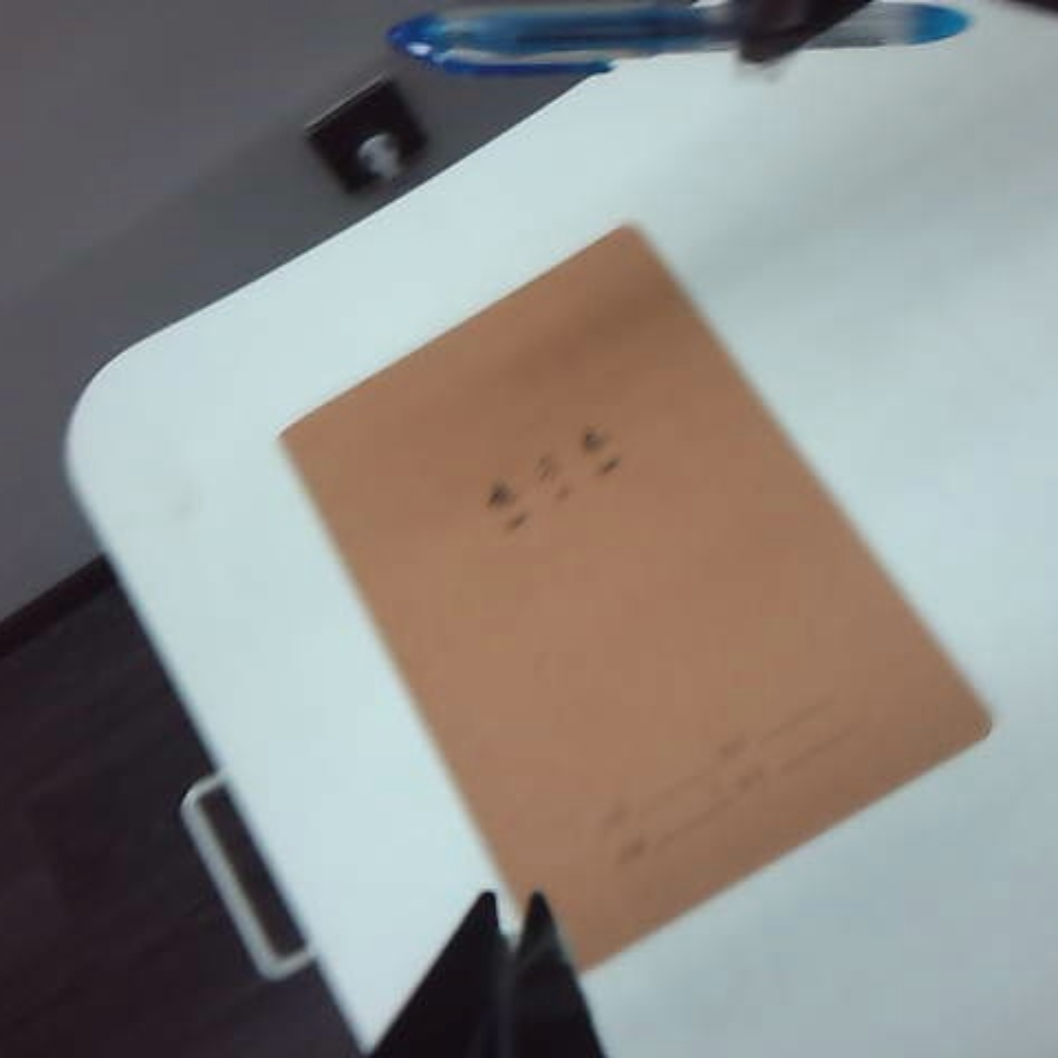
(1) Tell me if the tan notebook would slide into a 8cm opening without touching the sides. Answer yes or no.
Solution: no
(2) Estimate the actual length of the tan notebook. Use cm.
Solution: roughly 25.0cm
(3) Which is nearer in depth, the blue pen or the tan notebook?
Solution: the blue pen
